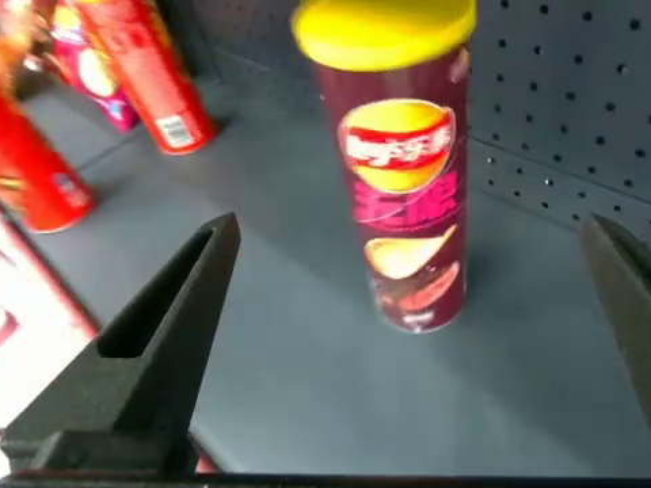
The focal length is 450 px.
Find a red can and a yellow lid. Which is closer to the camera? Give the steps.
Red can: at (125, 27), depth ≈ 38.4 cm
Yellow lid: at (357, 34), depth ≈ 15.8 cm
Compare the depths: 15.8 < 38.4
Answer: yellow lid
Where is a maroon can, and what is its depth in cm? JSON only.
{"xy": [396, 106], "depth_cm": 16.7}
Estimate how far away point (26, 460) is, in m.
0.06
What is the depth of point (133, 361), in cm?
7.6
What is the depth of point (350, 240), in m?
0.38
